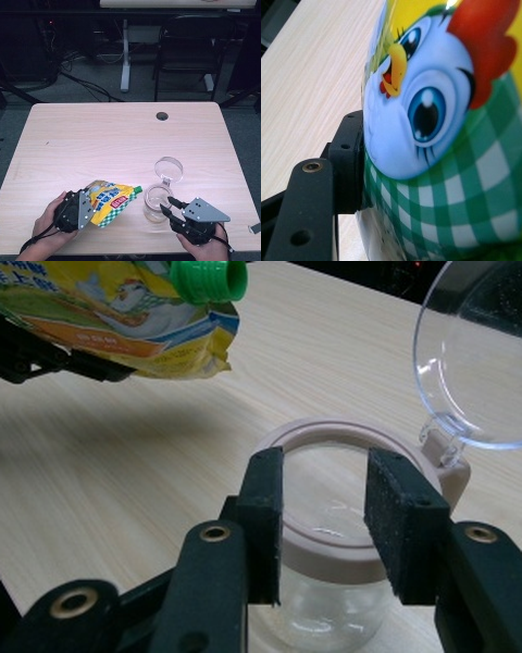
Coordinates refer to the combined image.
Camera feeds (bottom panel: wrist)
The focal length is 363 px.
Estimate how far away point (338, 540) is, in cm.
12.4
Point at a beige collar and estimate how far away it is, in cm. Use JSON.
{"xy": [333, 548], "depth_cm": 12.4}
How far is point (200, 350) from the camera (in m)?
0.210
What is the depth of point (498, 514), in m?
0.258
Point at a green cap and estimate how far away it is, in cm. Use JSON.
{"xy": [208, 276], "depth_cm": 11.8}
